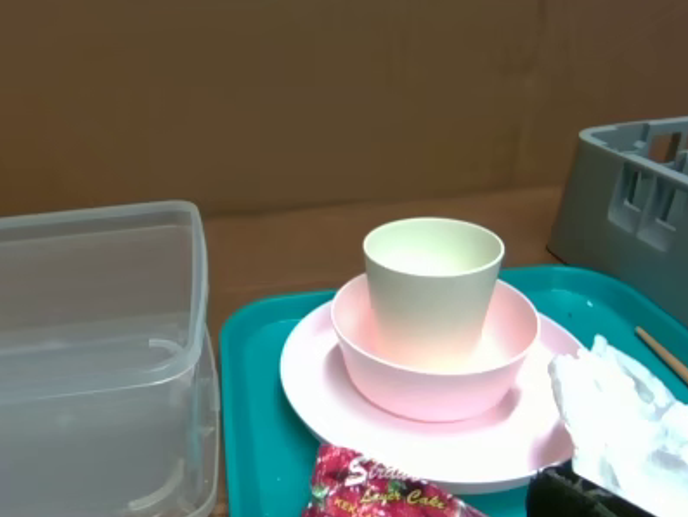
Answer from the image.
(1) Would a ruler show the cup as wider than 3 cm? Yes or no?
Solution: Yes.
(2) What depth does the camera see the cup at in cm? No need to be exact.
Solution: 29
